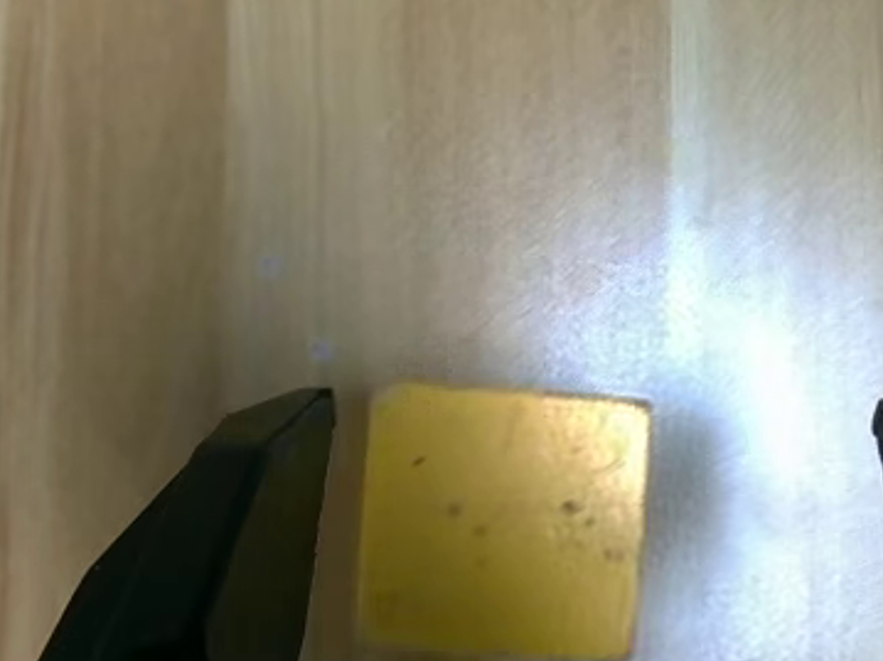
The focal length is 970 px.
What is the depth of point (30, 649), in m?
0.160
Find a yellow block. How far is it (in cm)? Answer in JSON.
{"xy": [502, 495], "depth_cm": 12.1}
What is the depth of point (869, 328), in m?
0.170
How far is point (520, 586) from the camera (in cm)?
12.0
